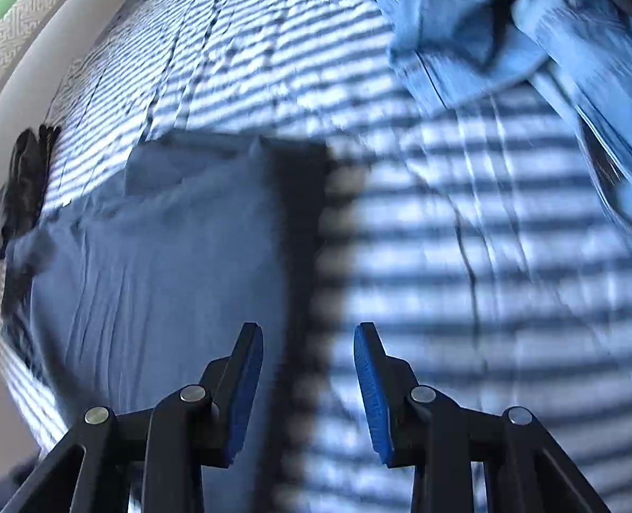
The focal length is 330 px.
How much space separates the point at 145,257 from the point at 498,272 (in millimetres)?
210

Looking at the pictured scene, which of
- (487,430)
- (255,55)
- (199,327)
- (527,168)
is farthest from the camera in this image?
(255,55)

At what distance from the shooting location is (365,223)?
0.152 meters

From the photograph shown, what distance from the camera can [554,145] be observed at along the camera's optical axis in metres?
0.117

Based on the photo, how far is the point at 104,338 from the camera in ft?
0.700

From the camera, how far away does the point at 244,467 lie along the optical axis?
13.8cm

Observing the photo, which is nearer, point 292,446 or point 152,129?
point 292,446

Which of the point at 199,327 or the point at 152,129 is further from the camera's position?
the point at 152,129

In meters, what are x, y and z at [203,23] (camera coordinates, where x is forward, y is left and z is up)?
(0.295, 0.131, 0.274)

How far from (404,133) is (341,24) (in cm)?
11.4

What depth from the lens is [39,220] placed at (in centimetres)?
40.6

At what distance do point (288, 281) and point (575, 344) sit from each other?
5.18 inches

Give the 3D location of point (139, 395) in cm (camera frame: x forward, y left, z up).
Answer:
(18.5, 12.0, -9.6)

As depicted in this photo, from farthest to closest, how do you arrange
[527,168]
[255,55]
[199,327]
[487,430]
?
1. [255,55]
2. [199,327]
3. [527,168]
4. [487,430]

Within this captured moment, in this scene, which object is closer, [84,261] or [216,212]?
[216,212]

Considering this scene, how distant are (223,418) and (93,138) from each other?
17.82 inches

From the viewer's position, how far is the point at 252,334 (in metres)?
0.106

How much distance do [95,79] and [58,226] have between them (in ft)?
1.298

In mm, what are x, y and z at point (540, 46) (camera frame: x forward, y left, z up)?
(107, -112, 102)

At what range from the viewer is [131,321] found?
0.661 ft

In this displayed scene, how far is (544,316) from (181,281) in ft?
0.619

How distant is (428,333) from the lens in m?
0.127

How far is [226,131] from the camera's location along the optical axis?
21.6cm
